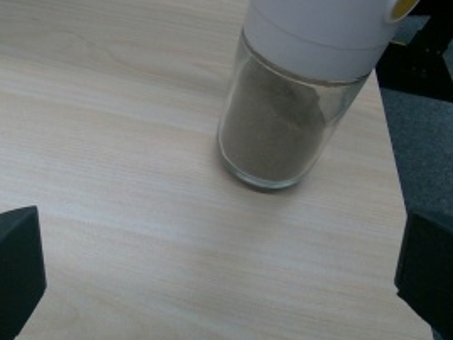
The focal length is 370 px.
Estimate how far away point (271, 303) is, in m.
0.162
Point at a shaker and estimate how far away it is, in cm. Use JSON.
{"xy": [292, 100], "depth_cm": 15.1}
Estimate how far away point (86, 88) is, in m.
0.233
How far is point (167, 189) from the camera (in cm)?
19.3
